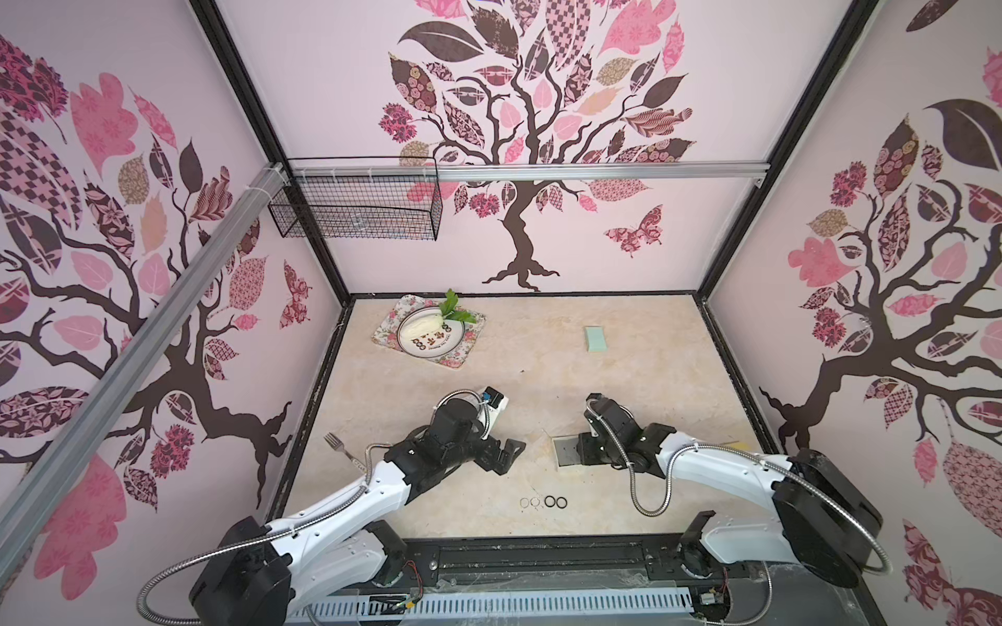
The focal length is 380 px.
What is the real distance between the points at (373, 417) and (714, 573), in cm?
80.2
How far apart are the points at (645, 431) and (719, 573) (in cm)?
34.8
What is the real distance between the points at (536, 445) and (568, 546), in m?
0.222
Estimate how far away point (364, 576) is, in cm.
60.6
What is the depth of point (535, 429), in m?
0.942
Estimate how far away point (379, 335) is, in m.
1.120
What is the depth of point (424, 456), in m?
0.603
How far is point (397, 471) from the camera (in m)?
0.563
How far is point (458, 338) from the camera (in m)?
1.087
